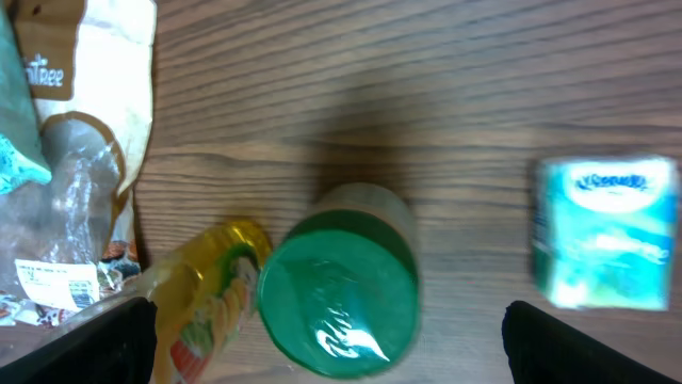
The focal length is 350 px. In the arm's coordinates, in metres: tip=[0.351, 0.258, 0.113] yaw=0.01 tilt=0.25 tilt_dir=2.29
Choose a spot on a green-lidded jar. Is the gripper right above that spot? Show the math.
Green-lidded jar: pixel (339, 278)
Where the gripper would land: (351, 269)
Offset right in the image ≈ -0.005 m
Offset up in the image ≈ -0.004 m
Image right, in the arm's axes = (cos(yaw), sin(yaw)) = (cos(0.01), sin(0.01)) = (1.000, 0.010)
Image up, in the arm's axes = (-sin(yaw), cos(yaw)) = (-0.010, 1.000)
Move = offset right · image right + offset up · image up = -0.005 · (1.000, 0.010) + (-0.004) · (-0.010, 1.000) = (-0.005, -0.004) m
Target = tip + move = (0.351, 0.258) + (-0.005, -0.004) = (0.346, 0.254) m
Distance to move = √((-0.005)² + (-0.004)²) = 0.006 m
Lined up (within 0.02 m)? 0.006 < 0.02, so yes
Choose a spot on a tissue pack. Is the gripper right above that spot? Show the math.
Tissue pack: pixel (607, 196)
Where the gripper would land: (351, 269)
Offset right in the image ≈ 0.111 m
Offset up in the image ≈ 0.017 m
Image right, in the arm's axes = (cos(yaw), sin(yaw)) = (cos(0.01), sin(0.01)) = (1.000, 0.010)
Image up, in the arm's axes = (-sin(yaw), cos(yaw)) = (-0.010, 1.000)
Move = offset right · image right + offset up · image up = 0.111 · (1.000, 0.010) + 0.017 · (-0.010, 1.000) = (0.111, 0.018) m
Target = tip + move = (0.351, 0.258) + (0.111, 0.018) = (0.462, 0.276) m
Distance to move = √(0.111² + 0.018²) = 0.112 m
Lined up (within 0.02 m)? 0.112 ≥ 0.02, so no
